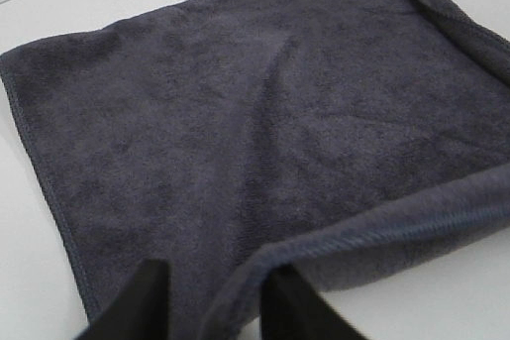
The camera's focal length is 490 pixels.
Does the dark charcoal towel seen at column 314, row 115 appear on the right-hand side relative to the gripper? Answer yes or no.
yes
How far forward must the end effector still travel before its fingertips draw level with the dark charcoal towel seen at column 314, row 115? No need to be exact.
about 18 cm
